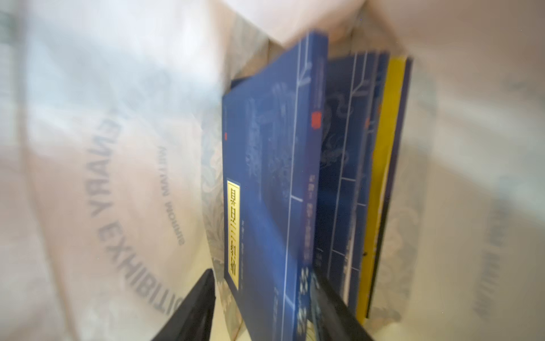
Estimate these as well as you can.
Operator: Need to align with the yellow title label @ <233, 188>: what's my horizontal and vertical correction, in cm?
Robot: The move is 2.8 centimeters left and 0.0 centimeters up.
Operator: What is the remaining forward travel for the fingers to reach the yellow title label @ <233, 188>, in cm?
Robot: 7.9 centimeters from the fingertips.
